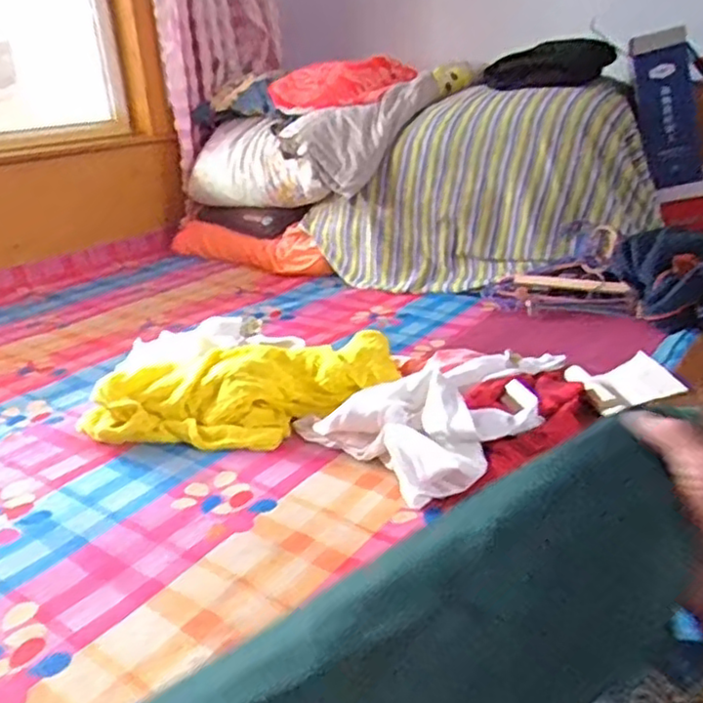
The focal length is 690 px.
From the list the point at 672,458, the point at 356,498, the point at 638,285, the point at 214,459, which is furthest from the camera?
the point at 638,285

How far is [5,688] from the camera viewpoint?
698mm

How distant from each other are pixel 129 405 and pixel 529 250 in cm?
107.8

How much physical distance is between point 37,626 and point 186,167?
1.865m

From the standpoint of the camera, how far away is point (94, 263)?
2181 millimetres

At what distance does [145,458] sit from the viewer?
1.093 meters

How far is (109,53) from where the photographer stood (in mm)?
2381

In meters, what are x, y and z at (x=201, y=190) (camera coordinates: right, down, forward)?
(-0.498, -0.534, 2.309)

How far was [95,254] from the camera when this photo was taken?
2.175 metres

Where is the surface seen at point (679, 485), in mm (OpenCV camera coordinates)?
(193, 79, 409)

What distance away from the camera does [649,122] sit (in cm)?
189.3

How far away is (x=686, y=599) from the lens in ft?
1.347

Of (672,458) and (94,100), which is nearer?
(672,458)

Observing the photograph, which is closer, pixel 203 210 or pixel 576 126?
pixel 576 126

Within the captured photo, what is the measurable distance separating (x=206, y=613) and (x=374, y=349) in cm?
56.4

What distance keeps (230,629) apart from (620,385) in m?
0.772

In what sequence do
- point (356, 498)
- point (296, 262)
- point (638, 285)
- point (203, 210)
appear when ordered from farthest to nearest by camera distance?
point (203, 210) > point (296, 262) > point (638, 285) > point (356, 498)

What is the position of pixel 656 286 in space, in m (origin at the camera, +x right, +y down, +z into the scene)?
(0.672, -0.143, 1.529)

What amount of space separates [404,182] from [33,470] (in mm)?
1219

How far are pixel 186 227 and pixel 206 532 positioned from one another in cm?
153.6

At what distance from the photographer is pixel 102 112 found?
252.5 cm

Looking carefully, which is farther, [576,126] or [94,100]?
[94,100]

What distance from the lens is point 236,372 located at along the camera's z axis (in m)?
1.164
